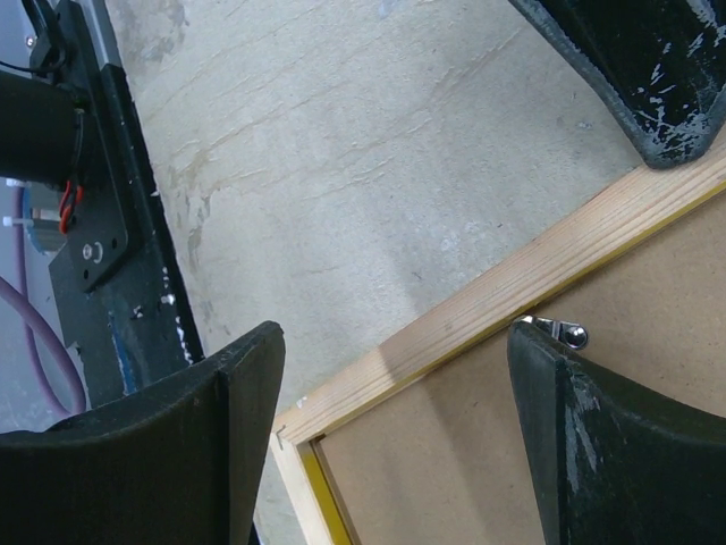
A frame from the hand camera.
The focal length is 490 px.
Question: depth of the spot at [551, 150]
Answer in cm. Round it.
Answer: 15 cm

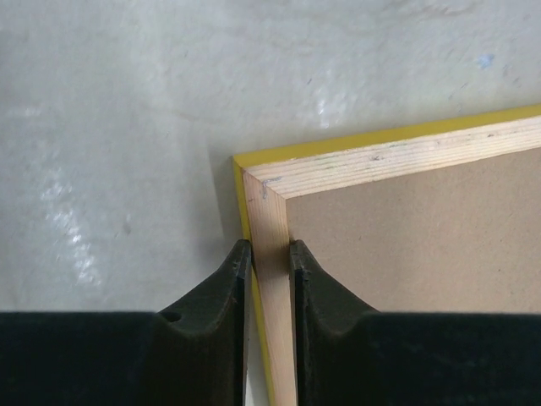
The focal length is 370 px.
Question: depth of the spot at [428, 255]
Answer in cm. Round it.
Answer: 18 cm

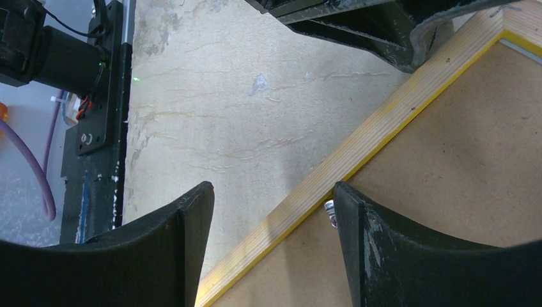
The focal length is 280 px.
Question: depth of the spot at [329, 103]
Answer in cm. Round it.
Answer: 18 cm

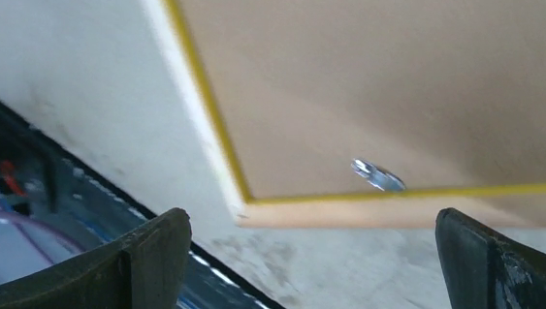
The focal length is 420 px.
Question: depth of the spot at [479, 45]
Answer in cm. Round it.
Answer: 14 cm

